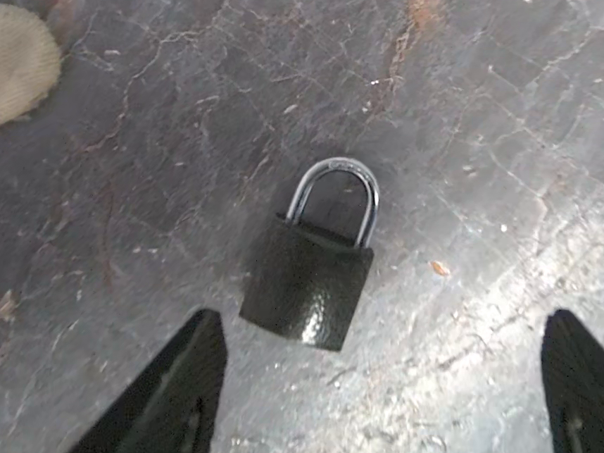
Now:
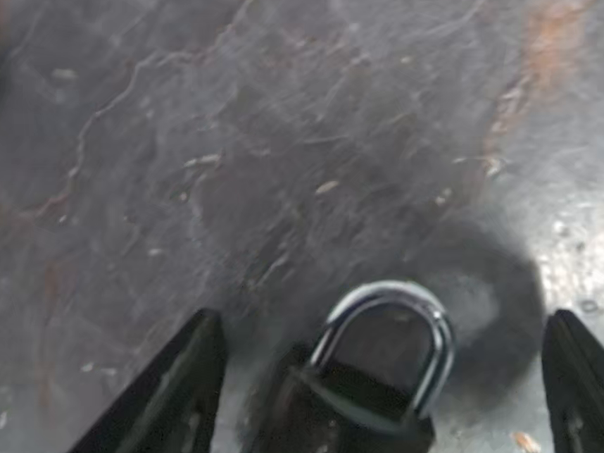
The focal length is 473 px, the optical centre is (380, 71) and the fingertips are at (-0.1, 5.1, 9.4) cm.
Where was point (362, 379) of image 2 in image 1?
[325, 231]
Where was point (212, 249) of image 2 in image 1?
[218, 158]
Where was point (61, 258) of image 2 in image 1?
[115, 175]
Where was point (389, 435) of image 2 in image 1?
[346, 252]
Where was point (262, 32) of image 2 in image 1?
[241, 13]
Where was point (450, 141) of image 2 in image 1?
[367, 70]
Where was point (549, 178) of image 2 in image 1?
[433, 88]
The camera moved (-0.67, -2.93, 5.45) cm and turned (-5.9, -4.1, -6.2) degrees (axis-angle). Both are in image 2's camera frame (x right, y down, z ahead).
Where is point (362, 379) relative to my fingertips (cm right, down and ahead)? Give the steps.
Same point in image 1: (325, 231)
Lens distortion: small
With the camera's turn undone = (325, 231) rotated by (5.9, 4.1, 6.2) degrees = (346, 173)
Parallax in y = 173 - 379 = -206 px
Pixels from centre = 173 - 71 = 102 px
Depth = (focal length · move down - pixels from centre · move ahead) / parallax = (473 · (-2.93) - 102 · 5.45) / (-206) = (-1385.89 - 555.9) / (-206) = -1941.79 / (-206) = 9.4 cm
Right of the camera ≈ -0.4 cm
Down from the camera ≈ 5.8 cm
Offset = (right, down, depth) - fingertips = (-0.4, 5.8, 9.4) - (-0.1, 5.1, 9.4) = (-0.3, 0.7, 0.0) cm
Is that point where the fingertips would close? yes
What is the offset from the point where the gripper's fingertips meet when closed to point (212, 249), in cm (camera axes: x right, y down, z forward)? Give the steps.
Same point in image 1: (218, 158)
Lens distortion: small
With the camera's turn undone = (218, 158) rotated by (5.9, 4.1, 6.2) degrees = (251, 92)
Parallax in y = 92 - 249 = -157 px
Pixels from centre = 92 - 71 = 21 px
Depth = (focal length · move down - pixels from centre · move ahead) / parallax = (473 · (-2.93) - 21 · 5.45) / (-157) = (-1385.89 - 114.45) / (-157) = -1500.34 / (-157) = 9.6 cm
Right of the camera ≈ -3.4 cm
Down from the camera ≈ 3.4 cm
Offset = (right, down, depth) - fingertips = (-3.4, 3.4, 9.6) - (-0.1, 5.1, 9.4) = (-3.3, -1.7, 0.2) cm
Is that point where the fingertips would close? maybe
